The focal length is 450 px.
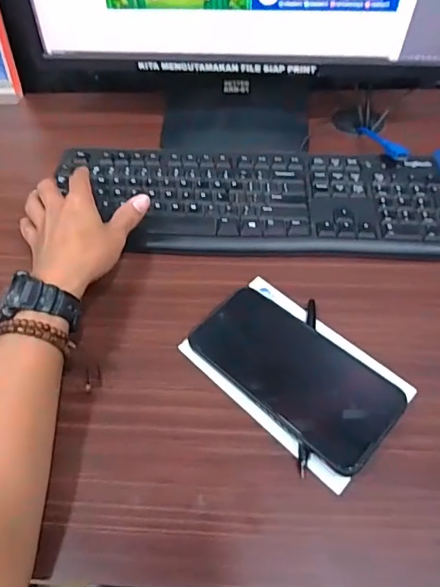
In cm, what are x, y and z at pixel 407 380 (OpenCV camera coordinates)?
(15.0, 6.9, 38.1)

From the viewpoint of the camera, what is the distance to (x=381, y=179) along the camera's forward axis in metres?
0.499

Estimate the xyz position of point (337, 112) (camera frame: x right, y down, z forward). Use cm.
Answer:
(15.8, -24.5, 60.2)

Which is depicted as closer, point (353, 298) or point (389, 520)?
point (389, 520)

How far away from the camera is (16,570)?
0.276 metres

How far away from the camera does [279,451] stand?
13.73 inches

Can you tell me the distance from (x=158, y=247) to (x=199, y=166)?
124 millimetres

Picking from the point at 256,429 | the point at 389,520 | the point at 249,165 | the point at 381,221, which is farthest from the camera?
the point at 249,165

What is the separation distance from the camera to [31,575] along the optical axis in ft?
0.954

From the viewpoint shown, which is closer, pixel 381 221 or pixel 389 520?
pixel 389 520

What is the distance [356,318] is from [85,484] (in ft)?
0.859

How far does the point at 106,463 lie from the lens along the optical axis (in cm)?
33.9

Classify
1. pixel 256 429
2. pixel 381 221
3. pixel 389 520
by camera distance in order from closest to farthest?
pixel 389 520
pixel 256 429
pixel 381 221

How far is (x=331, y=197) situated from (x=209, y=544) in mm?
343

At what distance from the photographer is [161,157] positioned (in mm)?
516

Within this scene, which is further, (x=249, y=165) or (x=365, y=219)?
(x=249, y=165)

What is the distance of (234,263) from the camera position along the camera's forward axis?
0.448m

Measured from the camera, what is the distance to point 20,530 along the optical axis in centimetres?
28.2

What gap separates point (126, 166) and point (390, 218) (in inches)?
11.57

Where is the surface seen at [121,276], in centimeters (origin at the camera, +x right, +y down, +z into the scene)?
(-9.9, -1.7, 44.2)

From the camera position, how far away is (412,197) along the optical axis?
481 mm

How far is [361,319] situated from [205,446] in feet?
0.581

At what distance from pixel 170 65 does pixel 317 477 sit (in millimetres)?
473
